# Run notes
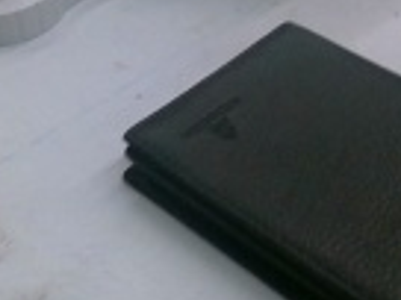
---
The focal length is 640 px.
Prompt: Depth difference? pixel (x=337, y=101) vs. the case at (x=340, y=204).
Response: Roughly 1.3 in

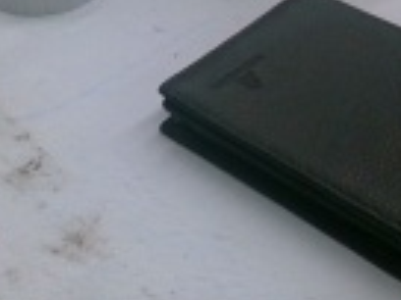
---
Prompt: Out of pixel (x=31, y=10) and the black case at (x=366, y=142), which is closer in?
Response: The black case at (x=366, y=142)

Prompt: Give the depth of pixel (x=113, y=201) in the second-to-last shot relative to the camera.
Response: Roughly 8.2 in

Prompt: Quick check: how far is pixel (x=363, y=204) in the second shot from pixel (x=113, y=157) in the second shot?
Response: Roughly 3.5 in

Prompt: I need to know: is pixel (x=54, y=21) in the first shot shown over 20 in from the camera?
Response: No

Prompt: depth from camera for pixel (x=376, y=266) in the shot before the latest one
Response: Roughly 6.8 in

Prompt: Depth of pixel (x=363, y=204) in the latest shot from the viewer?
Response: Roughly 7.6 in

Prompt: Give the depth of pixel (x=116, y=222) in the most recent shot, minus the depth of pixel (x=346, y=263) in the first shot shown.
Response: 1.3 in

